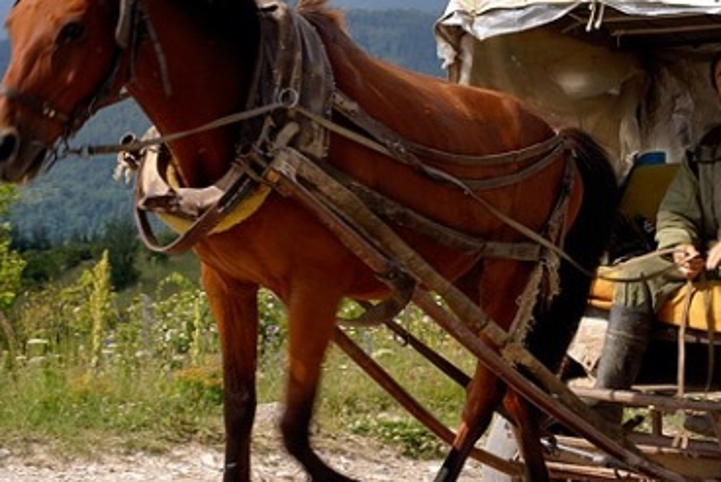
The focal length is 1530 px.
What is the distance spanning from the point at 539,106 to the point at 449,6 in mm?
862

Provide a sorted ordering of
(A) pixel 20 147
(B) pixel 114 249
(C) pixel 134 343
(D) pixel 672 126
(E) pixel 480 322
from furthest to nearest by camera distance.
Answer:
(B) pixel 114 249
(C) pixel 134 343
(D) pixel 672 126
(E) pixel 480 322
(A) pixel 20 147

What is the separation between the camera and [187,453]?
8379 mm

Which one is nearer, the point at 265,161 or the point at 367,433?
the point at 265,161

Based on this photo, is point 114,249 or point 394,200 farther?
point 114,249

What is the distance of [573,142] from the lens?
22.8ft

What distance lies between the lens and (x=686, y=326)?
672 centimetres

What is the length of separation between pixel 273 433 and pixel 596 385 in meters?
2.45

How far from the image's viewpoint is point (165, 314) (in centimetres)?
1208

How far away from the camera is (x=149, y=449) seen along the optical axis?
8.31m

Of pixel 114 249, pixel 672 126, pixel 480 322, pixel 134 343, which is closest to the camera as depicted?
pixel 480 322

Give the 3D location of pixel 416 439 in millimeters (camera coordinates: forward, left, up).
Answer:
(9225, -337, -1178)

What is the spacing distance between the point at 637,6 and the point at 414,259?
1.71 meters

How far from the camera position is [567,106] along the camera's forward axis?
7.98 m

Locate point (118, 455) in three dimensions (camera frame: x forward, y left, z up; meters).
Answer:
(8.15, 1.23, -1.10)

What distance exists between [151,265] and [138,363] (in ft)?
93.3

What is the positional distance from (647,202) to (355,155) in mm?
2508

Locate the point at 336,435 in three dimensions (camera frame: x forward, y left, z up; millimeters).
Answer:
(9192, 136, -1143)

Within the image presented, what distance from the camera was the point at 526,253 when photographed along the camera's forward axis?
6497mm

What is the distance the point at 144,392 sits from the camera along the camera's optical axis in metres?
9.01

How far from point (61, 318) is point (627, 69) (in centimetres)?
457

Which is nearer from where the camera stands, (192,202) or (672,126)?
(192,202)

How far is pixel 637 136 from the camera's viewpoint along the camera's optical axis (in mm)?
8169
